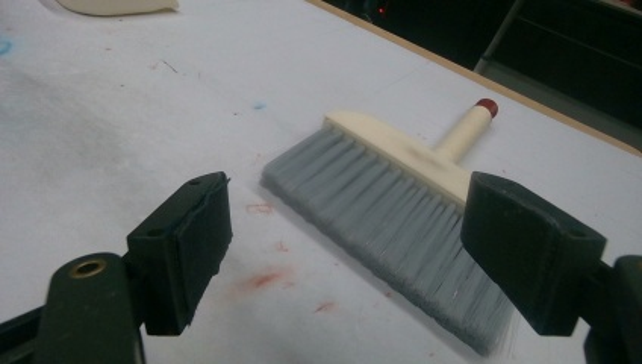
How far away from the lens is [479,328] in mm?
153

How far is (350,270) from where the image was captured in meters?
0.170

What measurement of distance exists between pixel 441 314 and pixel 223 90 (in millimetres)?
223

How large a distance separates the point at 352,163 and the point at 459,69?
0.372 m

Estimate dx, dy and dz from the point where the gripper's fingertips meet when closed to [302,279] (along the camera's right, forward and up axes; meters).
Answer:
(-0.018, 0.048, -0.041)

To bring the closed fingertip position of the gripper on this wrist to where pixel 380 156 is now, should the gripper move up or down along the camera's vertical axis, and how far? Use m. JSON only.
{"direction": "up", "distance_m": 0.023}

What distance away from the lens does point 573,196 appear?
0.885 feet

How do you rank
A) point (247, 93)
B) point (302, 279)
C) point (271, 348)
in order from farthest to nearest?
point (247, 93)
point (302, 279)
point (271, 348)

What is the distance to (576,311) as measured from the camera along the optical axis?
2.71 inches

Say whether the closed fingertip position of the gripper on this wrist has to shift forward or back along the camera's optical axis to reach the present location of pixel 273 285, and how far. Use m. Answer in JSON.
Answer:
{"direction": "forward", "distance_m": 0.043}

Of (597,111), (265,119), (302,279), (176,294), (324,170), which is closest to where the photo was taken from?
(176,294)

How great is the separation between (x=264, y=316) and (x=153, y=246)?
0.093 metres

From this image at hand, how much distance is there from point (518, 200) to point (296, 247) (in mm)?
116

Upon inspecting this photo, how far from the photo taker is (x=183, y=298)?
0.070 metres

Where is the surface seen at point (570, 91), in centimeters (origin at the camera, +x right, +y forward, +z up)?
(105.8, 138.3, 38.1)

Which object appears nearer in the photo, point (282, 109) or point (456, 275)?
point (456, 275)

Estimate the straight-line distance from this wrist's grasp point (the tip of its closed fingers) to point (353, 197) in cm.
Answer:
7.8

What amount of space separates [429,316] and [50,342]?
0.152 meters

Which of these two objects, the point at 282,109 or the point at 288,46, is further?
the point at 288,46

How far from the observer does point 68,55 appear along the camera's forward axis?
25.3 cm

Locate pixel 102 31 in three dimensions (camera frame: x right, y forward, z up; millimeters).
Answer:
(-195, 292, 134)

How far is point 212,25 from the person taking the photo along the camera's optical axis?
0.356 m

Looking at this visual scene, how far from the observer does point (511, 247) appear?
0.264 ft

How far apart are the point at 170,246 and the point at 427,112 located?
0.297 m

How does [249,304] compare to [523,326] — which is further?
[523,326]

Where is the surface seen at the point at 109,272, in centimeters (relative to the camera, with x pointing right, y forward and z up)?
(-3.9, 6.1, -1.7)

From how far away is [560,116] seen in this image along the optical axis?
1.465 feet
